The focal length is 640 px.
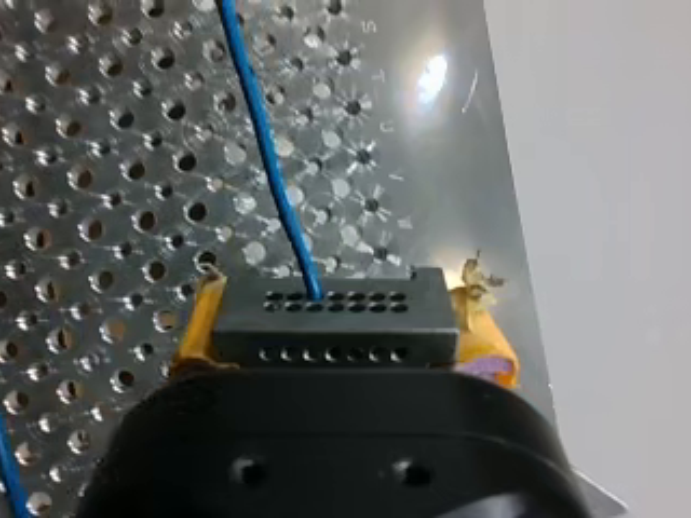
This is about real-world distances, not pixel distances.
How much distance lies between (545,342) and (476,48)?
12.9cm

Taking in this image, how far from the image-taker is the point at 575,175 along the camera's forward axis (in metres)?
0.28

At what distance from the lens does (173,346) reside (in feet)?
0.84

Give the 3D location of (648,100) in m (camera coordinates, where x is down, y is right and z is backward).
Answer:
(-0.069, 0.132, -0.287)

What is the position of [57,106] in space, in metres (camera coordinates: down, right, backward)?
(-0.059, -0.111, -0.248)

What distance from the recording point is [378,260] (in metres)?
0.27

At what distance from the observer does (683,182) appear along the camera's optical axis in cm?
29.0

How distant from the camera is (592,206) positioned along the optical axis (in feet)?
0.93

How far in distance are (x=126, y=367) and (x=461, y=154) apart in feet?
0.53

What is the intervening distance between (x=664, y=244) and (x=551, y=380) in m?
0.08

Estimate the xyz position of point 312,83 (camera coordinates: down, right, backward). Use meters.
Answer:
(-0.071, -0.014, -0.263)

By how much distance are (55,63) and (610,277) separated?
245mm

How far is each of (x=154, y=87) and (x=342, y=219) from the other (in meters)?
0.09

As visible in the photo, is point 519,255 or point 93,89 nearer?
point 93,89

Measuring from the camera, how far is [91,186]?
251 mm

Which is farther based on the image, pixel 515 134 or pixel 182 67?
pixel 515 134

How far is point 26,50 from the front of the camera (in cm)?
24.7

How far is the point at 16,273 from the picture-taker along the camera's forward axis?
0.25 m

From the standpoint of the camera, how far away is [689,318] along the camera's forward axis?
292 millimetres

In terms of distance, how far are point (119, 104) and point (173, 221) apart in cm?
4.9
